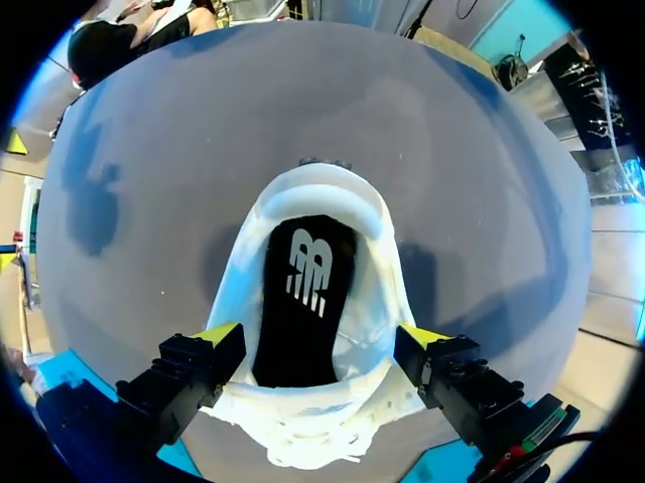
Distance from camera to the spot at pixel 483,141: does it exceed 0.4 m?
no
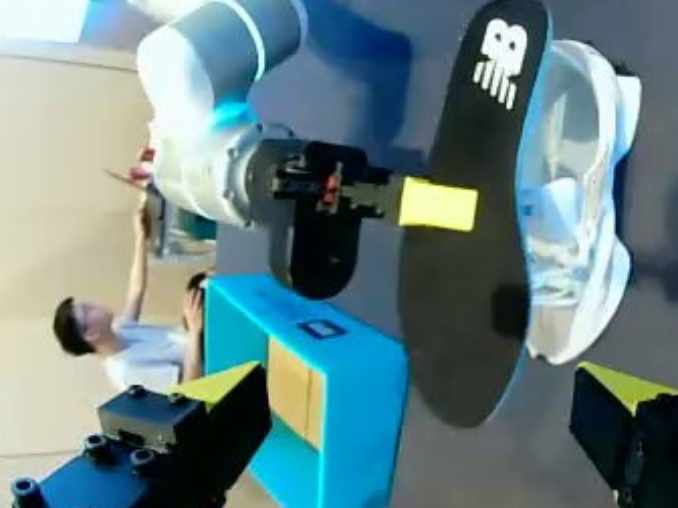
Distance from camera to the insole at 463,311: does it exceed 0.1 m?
yes
